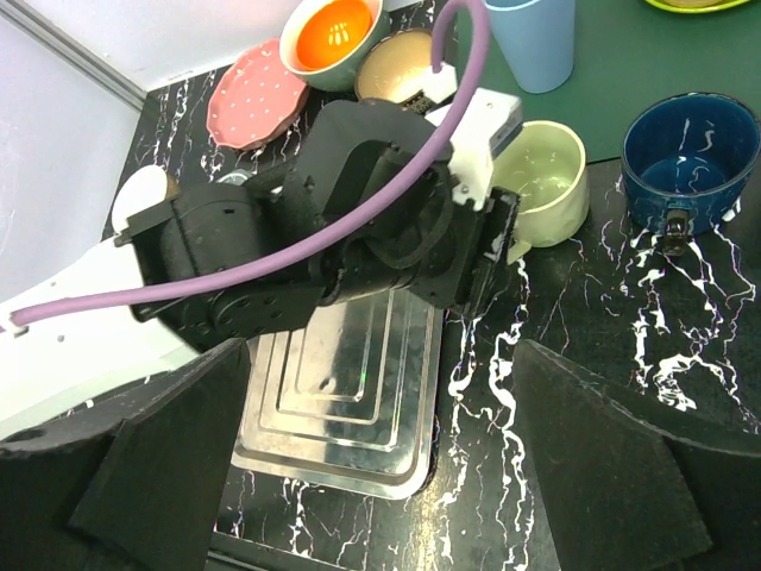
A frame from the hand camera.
If the cream ceramic mug at (542, 165) were pushed directly toward the centre of the photo, which way would it move in the image, left or right?
Left
From the camera's view, does putting your hand on the left side of the cream ceramic mug at (542, 165) and pushing move the cream ceramic mug at (542, 165) toward the slate-blue ceramic mug at (691, 149)?
Yes
